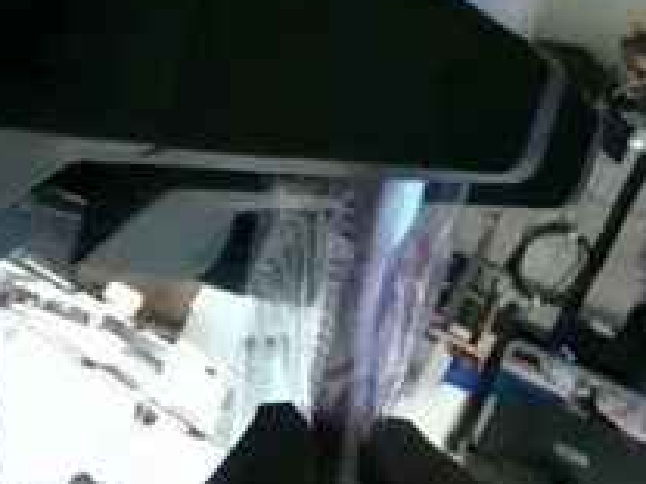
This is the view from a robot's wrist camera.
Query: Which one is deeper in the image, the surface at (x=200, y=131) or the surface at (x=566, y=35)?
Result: The surface at (x=566, y=35)
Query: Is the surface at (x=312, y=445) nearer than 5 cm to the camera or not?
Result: No
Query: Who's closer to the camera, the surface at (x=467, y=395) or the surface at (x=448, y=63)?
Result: The surface at (x=448, y=63)
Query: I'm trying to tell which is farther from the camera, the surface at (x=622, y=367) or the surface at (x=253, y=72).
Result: The surface at (x=622, y=367)
